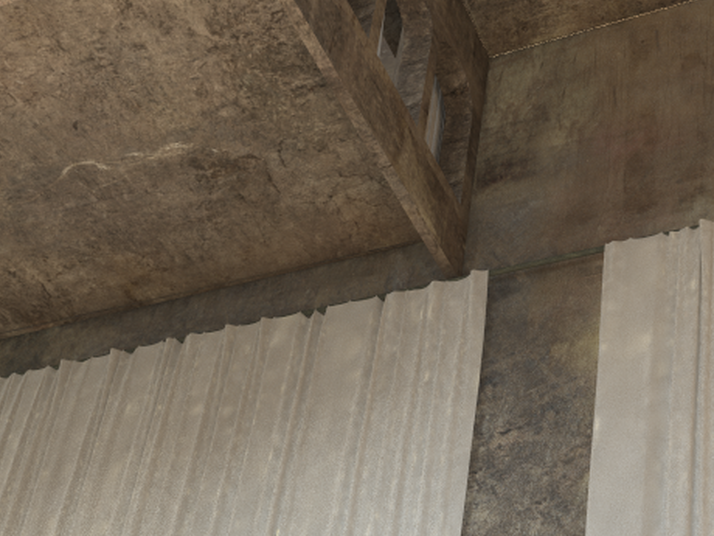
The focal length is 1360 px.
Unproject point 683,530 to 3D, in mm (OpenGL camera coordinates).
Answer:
(2118, -1667, -8619)

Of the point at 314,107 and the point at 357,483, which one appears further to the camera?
the point at 314,107

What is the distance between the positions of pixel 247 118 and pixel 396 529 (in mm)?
3550

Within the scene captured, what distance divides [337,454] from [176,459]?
1566 millimetres

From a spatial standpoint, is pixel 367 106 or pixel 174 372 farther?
pixel 174 372

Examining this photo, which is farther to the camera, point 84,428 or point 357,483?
point 84,428

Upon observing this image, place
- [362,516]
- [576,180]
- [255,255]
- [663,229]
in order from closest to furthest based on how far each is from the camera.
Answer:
[362,516] → [663,229] → [576,180] → [255,255]

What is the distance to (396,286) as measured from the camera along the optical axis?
465 inches

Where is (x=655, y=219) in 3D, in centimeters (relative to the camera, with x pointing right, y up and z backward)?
(236, 39, -1094)

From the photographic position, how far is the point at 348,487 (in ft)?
33.8

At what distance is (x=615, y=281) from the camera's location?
10.5m

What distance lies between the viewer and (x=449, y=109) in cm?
1273

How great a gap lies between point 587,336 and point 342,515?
2318mm

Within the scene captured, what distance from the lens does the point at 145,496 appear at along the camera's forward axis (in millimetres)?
11239

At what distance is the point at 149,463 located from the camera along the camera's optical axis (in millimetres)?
11423

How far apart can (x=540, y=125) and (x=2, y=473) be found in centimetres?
565

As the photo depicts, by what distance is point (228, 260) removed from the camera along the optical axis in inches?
496

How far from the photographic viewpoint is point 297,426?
36.2ft

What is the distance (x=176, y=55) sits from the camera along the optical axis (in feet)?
36.1

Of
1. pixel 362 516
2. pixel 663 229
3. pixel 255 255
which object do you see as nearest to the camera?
pixel 362 516

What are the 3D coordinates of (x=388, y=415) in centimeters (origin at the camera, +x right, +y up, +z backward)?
(24, -112, -1059)

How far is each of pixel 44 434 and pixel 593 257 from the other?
5.12m

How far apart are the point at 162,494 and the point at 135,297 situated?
2576 mm
